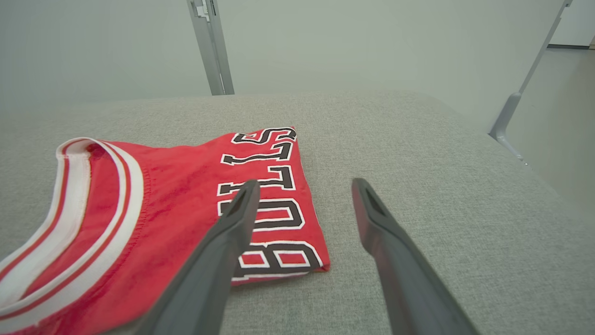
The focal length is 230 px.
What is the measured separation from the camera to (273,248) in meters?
0.158

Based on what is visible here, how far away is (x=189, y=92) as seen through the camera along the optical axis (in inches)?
28.60

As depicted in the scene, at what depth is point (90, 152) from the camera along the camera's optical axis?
8.39 inches

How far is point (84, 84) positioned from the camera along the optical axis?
70.1 centimetres

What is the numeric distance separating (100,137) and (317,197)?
309 millimetres

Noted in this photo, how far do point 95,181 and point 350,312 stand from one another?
23.2cm

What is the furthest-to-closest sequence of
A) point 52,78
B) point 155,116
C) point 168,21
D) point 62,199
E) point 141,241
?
1. point 52,78
2. point 168,21
3. point 155,116
4. point 62,199
5. point 141,241

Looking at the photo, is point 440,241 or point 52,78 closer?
point 440,241

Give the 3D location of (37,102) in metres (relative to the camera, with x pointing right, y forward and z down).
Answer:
(-0.867, 0.727, -0.218)

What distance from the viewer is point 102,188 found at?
19.5 cm

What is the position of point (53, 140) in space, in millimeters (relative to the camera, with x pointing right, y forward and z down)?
(-341, 309, -38)

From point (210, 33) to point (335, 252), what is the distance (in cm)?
69.6

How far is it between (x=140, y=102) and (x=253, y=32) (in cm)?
38.2

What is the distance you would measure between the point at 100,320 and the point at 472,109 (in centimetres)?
102.0

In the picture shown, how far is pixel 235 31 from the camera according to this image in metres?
0.645

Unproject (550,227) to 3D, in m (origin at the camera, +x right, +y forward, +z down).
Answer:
(0.221, 0.194, 0.053)

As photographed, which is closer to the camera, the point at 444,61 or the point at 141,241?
the point at 141,241

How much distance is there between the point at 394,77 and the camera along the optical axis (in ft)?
2.387

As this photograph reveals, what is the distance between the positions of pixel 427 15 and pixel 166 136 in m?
0.723

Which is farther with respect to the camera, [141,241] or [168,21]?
[168,21]

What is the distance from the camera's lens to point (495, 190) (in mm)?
229

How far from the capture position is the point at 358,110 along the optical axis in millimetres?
365

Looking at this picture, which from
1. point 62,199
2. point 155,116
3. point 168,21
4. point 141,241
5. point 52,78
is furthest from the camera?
point 52,78
